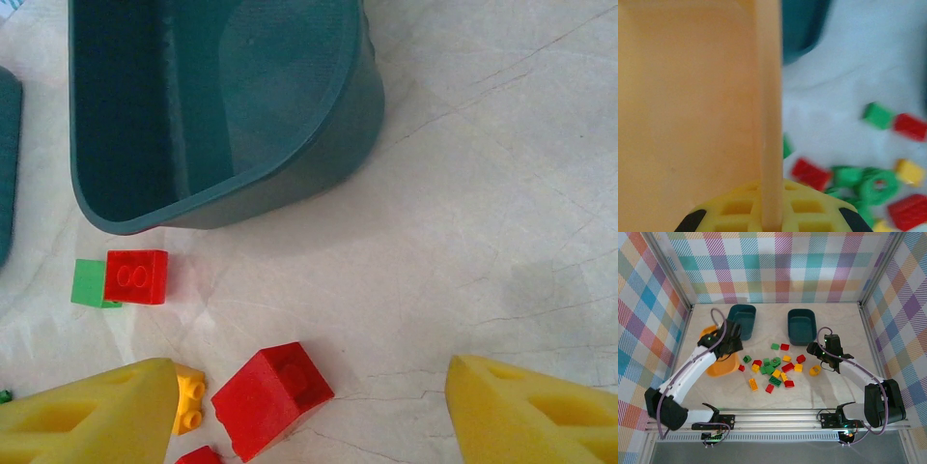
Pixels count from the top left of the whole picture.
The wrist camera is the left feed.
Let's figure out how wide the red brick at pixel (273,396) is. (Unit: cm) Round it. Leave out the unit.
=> 3
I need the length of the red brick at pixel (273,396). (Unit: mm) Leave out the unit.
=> 48
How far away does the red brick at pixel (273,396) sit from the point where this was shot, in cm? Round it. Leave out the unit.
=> 16
